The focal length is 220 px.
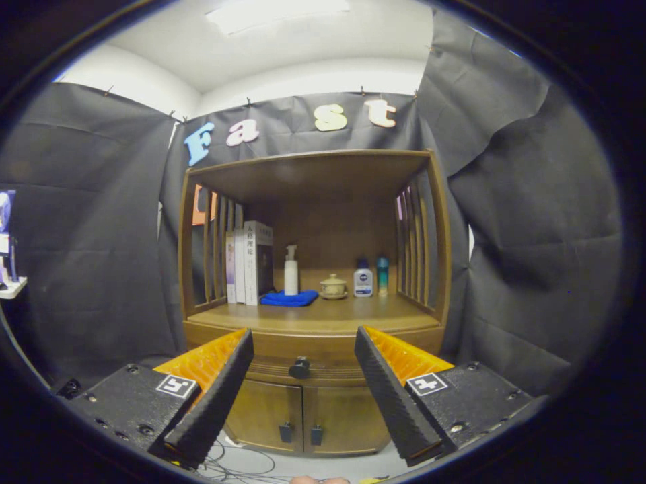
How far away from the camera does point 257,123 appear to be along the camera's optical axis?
1146 millimetres

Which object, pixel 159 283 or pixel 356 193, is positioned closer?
pixel 356 193

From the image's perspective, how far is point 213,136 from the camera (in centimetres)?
116.1

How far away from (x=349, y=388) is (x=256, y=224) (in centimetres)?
53.7

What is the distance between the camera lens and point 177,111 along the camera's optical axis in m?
1.126

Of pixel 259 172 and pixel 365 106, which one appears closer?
pixel 259 172

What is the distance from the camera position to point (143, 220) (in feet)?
3.016

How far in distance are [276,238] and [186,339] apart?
485mm

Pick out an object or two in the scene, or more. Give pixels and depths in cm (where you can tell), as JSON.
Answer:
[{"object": "knob", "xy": [299, 368], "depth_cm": 32.7}, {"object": "bench", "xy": [319, 316], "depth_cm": 47.4}, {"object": "cabinet", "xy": [312, 269], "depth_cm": 72.7}, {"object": "small wall shelf", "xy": [7, 293]}]

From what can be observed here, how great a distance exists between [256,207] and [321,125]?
0.756 meters

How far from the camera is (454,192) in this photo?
898 millimetres

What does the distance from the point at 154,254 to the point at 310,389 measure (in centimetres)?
118.1

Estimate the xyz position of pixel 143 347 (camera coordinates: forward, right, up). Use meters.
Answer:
(0.773, -1.037, -0.716)

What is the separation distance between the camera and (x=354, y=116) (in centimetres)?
107.5

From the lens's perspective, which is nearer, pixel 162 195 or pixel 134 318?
pixel 134 318

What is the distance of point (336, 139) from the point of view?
1.072 meters

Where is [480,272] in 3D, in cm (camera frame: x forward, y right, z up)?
(74.4, 68.8, -14.6)

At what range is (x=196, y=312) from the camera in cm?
42.5
